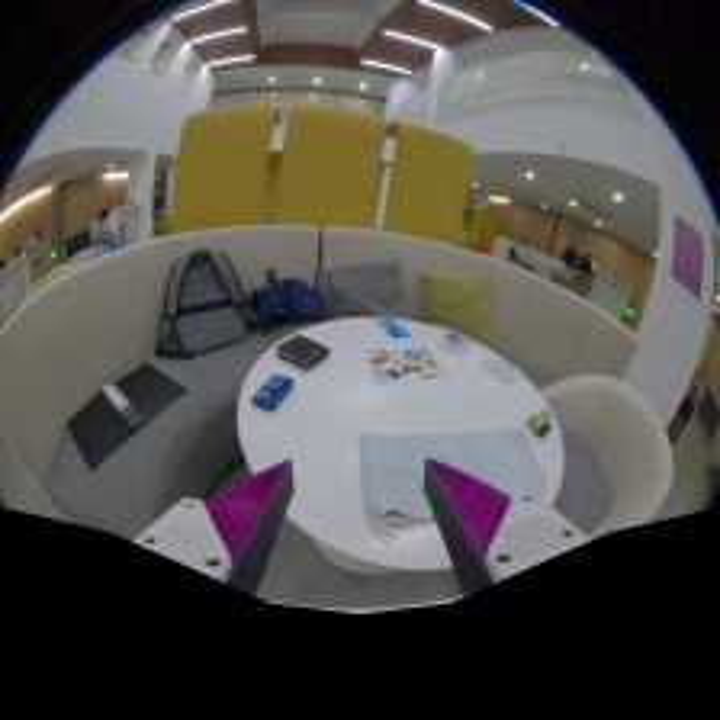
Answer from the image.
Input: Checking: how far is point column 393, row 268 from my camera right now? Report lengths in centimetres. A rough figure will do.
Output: Point column 393, row 268 sits about 147 centimetres away.
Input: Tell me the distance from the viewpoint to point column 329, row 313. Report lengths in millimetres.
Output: Around 1462 millimetres.
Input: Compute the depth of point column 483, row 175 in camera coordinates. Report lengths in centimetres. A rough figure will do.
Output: Roughly 546 centimetres from the viewpoint.
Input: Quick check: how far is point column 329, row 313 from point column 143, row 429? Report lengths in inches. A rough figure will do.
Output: 42 inches or so.
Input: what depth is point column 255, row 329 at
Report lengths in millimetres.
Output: Approximately 1264 millimetres.
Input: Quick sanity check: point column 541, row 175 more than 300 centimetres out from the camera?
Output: Yes
